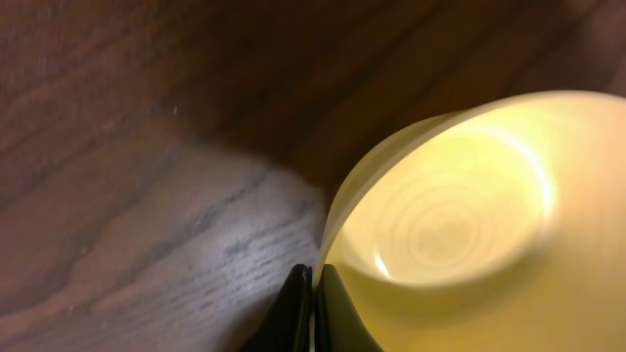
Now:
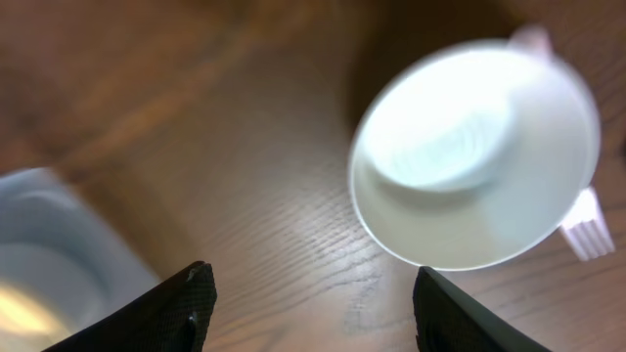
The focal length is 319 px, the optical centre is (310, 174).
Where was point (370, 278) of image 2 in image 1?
out of view
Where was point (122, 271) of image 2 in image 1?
out of view
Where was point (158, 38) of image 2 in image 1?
out of view
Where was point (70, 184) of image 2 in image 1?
out of view
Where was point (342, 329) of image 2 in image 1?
out of view
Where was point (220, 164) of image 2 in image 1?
out of view
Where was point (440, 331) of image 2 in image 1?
on the gripper
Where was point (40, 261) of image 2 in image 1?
out of view
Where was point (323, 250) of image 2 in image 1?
out of view
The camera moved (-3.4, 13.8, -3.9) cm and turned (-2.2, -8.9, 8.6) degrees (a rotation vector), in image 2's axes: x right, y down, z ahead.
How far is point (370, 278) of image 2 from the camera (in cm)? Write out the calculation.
In image 1: out of view, so can't triangulate
Depth by eye ≈ 24.5 cm
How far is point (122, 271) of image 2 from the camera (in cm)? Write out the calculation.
In image 1: out of view, so can't triangulate
Depth by eye ≈ 25.1 cm
